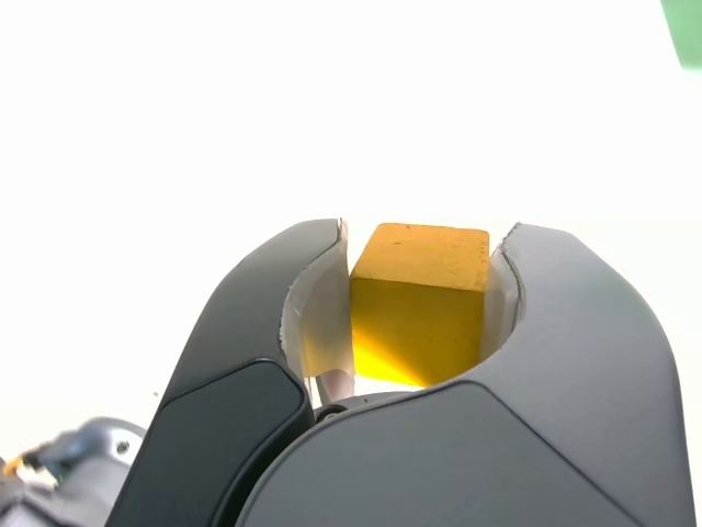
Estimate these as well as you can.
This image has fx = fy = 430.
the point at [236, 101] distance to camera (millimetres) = 232
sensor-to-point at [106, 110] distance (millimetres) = 248
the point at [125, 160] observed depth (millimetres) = 261
